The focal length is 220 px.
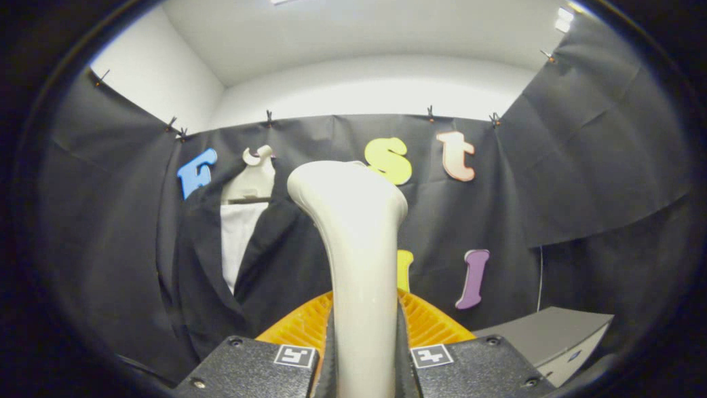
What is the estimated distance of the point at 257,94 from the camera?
146.8 cm

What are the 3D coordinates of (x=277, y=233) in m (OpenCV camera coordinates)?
(-0.128, 0.065, 0.355)

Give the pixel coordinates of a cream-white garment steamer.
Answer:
[357,274]

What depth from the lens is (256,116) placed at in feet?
4.49

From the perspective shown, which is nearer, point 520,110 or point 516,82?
point 520,110

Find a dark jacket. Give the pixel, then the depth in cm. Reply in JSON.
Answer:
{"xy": [207, 281], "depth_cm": 30.9}

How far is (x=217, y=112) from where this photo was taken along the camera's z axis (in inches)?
56.54

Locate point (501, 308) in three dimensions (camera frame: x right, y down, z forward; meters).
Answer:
(0.640, 0.542, 0.696)

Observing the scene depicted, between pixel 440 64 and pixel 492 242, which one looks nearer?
pixel 492 242

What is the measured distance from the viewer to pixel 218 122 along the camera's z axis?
137.5cm

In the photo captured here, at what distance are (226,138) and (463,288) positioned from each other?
4.619ft

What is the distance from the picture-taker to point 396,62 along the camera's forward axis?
1.32 metres

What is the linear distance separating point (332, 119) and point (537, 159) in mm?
962

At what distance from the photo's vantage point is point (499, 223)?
2.723 ft

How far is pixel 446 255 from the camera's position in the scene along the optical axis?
30.20 inches

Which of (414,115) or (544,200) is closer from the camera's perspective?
(544,200)

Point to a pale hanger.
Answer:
(254, 176)

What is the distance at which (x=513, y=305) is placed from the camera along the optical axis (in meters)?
0.68

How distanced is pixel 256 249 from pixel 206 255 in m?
0.11

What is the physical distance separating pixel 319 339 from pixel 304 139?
1.00 metres

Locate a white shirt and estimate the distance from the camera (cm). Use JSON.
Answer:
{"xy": [238, 240], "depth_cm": 36.3}

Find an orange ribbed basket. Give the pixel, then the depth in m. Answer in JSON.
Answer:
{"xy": [428, 325], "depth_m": 0.086}
